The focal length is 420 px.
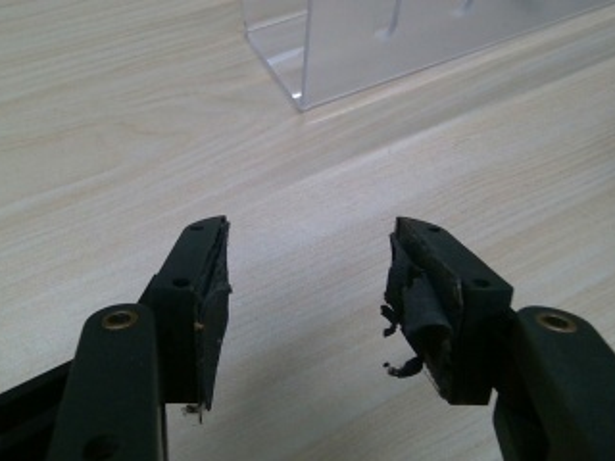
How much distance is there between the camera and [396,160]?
0.604ft

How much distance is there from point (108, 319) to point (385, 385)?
0.097 meters

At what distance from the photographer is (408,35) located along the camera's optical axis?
18.5 cm

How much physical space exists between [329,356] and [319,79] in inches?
4.50

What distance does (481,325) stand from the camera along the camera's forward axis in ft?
0.247

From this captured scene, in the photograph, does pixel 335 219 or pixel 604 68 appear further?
pixel 604 68

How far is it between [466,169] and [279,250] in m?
0.089

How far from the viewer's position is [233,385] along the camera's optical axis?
13.3cm

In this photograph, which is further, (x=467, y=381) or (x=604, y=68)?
(x=604, y=68)

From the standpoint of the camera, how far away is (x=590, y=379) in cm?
5.8

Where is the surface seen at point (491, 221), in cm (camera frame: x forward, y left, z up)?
(17.2, -7.2, 0.3)

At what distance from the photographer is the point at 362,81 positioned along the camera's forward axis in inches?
7.73

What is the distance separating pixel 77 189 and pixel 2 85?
0.081 metres

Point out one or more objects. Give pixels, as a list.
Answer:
- clear plastic rack (368, 45)

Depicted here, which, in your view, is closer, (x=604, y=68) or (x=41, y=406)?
(x=41, y=406)

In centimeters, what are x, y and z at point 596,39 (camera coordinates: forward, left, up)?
(23.3, -15.3, 10.2)

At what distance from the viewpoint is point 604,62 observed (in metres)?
0.224

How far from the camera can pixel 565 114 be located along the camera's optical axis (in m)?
0.204
